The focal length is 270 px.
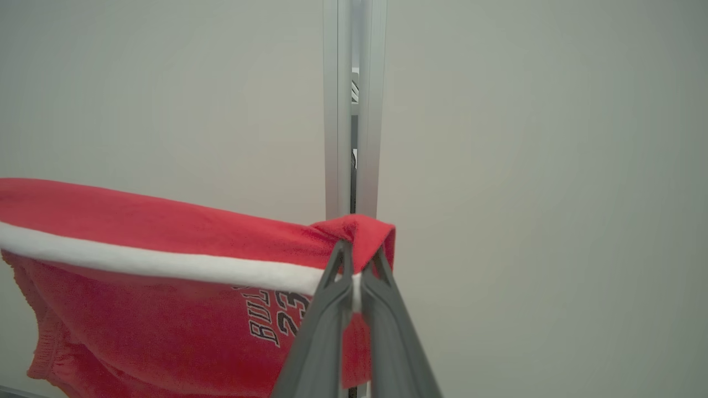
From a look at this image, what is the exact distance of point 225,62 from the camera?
37.0cm

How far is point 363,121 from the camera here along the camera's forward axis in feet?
1.123

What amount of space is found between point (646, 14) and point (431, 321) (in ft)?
1.500

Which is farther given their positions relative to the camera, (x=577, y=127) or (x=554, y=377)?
(x=554, y=377)

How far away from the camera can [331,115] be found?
0.357 metres

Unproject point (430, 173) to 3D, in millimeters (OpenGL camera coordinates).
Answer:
(104, 65, -369)

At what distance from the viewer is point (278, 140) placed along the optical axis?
0.384m

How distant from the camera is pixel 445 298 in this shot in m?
0.413

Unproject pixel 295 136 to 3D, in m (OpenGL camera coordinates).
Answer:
(-0.082, 0.118, -0.379)

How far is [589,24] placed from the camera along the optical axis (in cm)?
28.3

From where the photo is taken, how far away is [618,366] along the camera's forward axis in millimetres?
381

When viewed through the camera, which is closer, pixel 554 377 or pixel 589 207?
pixel 589 207

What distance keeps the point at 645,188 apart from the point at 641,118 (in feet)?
0.279

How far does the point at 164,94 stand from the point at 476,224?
1.601 ft

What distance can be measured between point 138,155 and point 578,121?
61.4cm

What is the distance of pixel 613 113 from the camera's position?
0.992 feet
